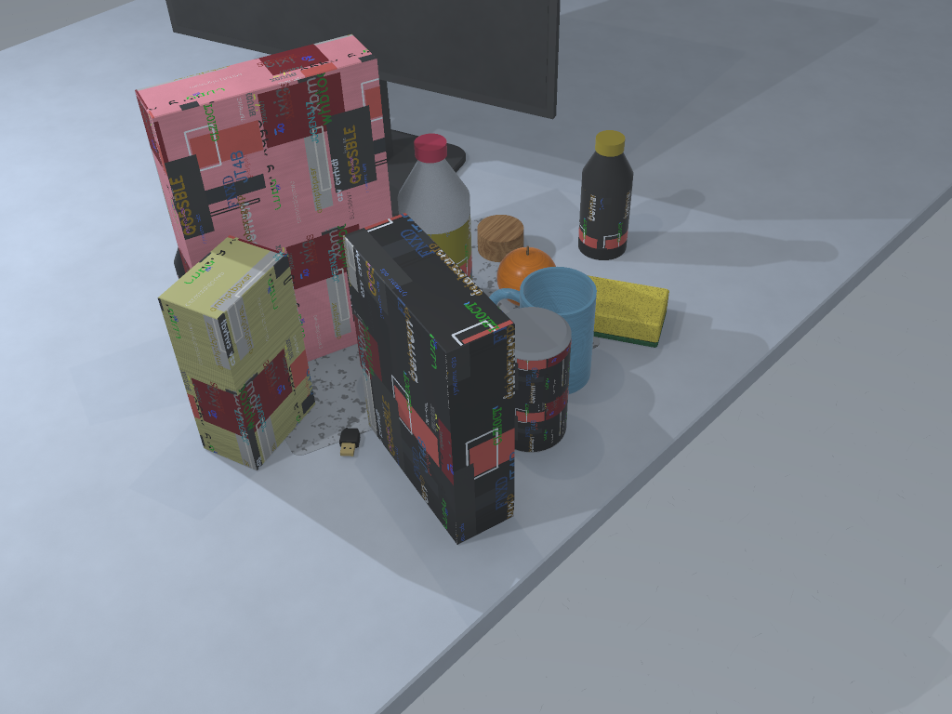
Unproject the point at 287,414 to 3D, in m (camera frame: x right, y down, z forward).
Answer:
(-0.170, 0.052, 0.925)

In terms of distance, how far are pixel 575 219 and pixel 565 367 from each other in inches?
14.03

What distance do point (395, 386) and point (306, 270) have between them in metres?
0.178

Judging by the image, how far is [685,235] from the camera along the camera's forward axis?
114.8 cm

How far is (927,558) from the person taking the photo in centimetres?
157.3

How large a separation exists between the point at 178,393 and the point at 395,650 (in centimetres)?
35.9

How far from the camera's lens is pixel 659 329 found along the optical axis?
39.26 inches

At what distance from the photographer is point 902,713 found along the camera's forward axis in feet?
4.563

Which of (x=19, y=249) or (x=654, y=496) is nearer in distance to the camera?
(x=19, y=249)

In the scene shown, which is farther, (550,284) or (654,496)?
(654,496)

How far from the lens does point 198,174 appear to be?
826 mm

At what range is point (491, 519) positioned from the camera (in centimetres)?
84.8

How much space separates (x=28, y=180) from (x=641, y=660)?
104.1 centimetres

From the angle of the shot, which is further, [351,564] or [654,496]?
[654,496]

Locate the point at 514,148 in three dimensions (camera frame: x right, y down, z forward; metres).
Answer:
(0.049, -0.263, 1.289)

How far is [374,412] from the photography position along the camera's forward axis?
91.2 cm

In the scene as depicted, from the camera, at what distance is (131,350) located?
40.49 inches
